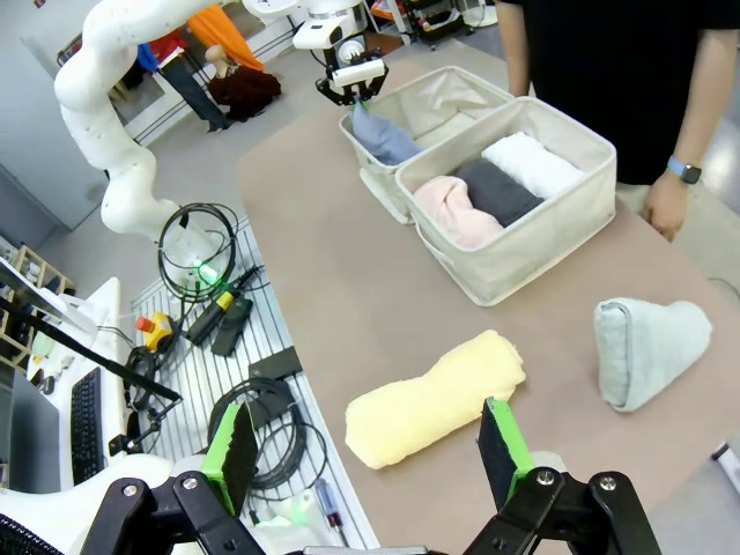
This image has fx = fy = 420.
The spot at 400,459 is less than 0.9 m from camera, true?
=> yes
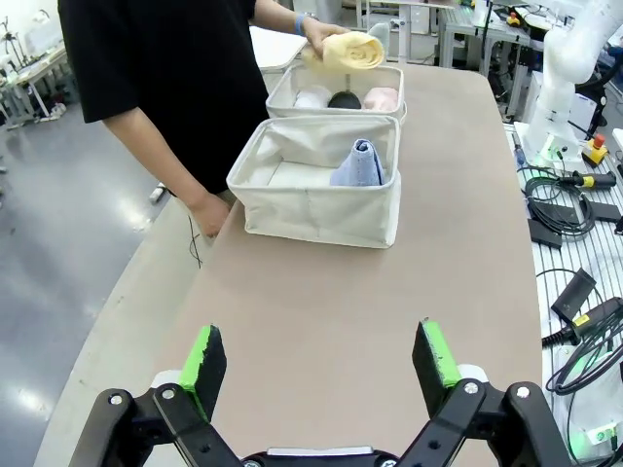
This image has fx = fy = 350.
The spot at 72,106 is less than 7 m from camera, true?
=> yes
